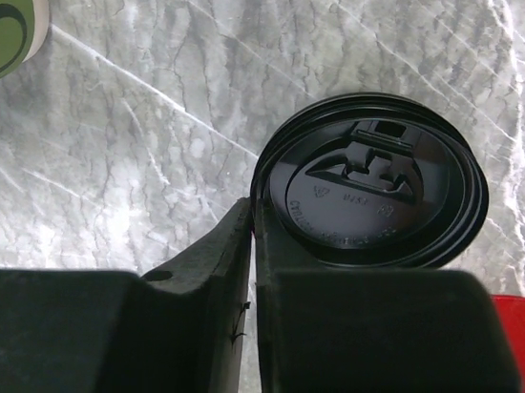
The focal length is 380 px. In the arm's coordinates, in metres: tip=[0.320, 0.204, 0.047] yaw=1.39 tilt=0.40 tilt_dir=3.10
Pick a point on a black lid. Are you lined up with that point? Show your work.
Black lid: at (369, 178)
Spot straight below the gripper: (255, 192)
Gap right in the image: about 0.048 m
Gap up in the image: about 0.007 m
Image right, in the arm's axes = (cos(yaw), sin(yaw)) = (cos(1.39), sin(1.39)) = (0.180, 0.984)
Image up, in the arm's axes = (-sin(yaw), cos(yaw)) = (-0.984, 0.180)
Move = gap right * image right + gap up * image up = 0.048 * (0.180, 0.984) + 0.007 * (-0.984, 0.180) = (0.002, 0.048) m
Target = tip + move = (0.320, 0.204) + (0.002, 0.048) = (0.322, 0.252) m
Distance to move = sqrt(0.002^2 + 0.048^2) = 0.048 m
Lined up (within 0.02 m)? 0.048 >= 0.02, so no
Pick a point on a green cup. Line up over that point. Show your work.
Green cup: at (1, 4)
Spot straight below the gripper: (255, 192)
Gap right in the image: about -0.080 m
Gap up in the image: about 0.075 m
Image right, in the arm's axes = (cos(yaw), sin(yaw)) = (cos(1.39), sin(1.39)) = (0.180, 0.984)
Image up, in the arm's axes = (-sin(yaw), cos(yaw)) = (-0.984, 0.180)
Move = gap right * image right + gap up * image up = -0.080 * (0.180, 0.984) + 0.075 * (-0.984, 0.180) = (-0.088, -0.065) m
Target = tip + move = (0.320, 0.204) + (-0.088, -0.065) = (0.232, 0.139) m
Distance to move = sqrt((-0.088)^2 + (-0.065)^2) = 0.109 m
Already lined up (within 0.02 m)? 0.109 >= 0.02, so no
